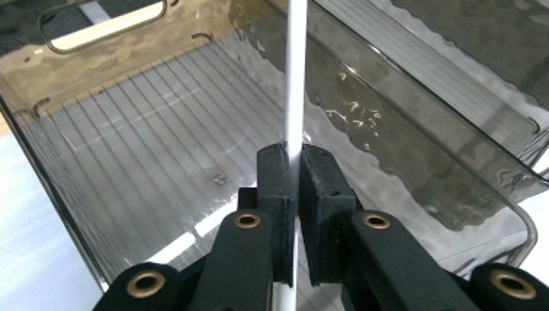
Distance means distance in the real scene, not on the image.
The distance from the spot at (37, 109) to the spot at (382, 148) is 9 in.
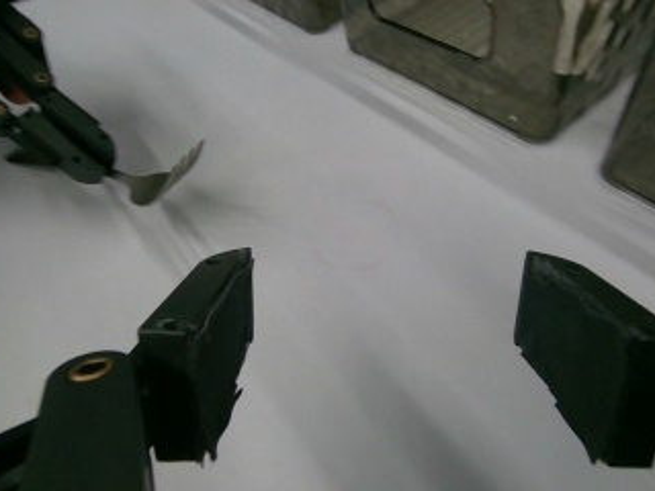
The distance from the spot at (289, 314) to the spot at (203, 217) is 3 in.
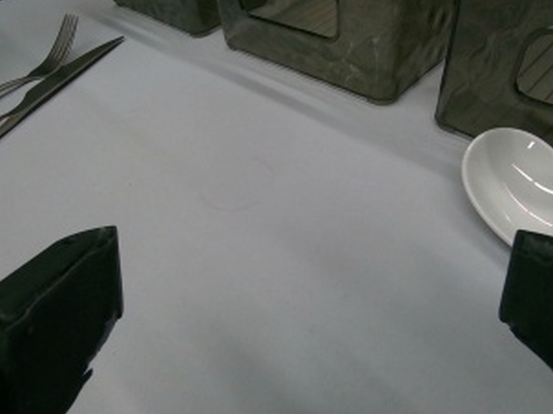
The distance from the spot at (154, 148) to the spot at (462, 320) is 7 in.
